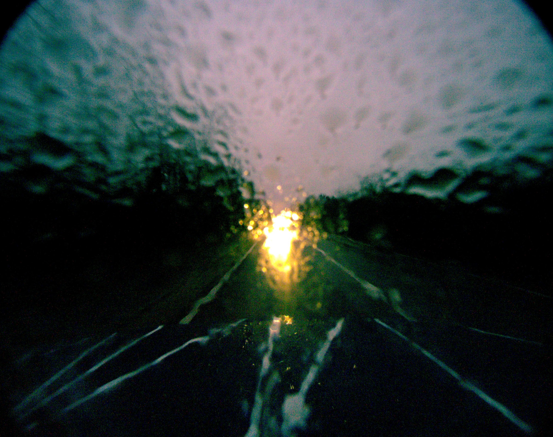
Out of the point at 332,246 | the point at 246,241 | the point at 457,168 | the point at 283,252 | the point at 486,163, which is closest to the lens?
the point at 283,252

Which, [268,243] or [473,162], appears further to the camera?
[473,162]

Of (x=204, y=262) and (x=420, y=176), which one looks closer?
(x=204, y=262)

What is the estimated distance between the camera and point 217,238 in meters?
18.9

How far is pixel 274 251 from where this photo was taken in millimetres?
9831

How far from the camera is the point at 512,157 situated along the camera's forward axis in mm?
16882

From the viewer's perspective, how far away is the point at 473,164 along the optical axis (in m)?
19.2

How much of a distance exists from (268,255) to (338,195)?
80.8 ft

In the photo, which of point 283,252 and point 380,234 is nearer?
point 283,252

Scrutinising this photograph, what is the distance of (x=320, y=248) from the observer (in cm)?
1044

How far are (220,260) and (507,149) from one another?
29.1 meters

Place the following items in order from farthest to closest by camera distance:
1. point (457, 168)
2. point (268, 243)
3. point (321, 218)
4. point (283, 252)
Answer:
point (321, 218)
point (457, 168)
point (268, 243)
point (283, 252)

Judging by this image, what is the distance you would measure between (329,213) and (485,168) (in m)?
40.5

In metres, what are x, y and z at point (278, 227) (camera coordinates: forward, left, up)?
(28.05, -0.19, -0.96)

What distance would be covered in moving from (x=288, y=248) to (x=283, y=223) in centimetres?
2004

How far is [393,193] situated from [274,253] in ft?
116

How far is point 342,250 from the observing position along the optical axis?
10.0m

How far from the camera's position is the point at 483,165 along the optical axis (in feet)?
62.4

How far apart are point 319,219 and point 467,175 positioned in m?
28.4

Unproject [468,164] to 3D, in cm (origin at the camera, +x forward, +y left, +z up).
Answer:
(1942, -1912, 564)

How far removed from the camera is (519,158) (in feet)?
57.5

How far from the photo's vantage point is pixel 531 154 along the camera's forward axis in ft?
54.7

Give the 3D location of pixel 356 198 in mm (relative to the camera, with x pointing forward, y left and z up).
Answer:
(52149, -21171, 6048)
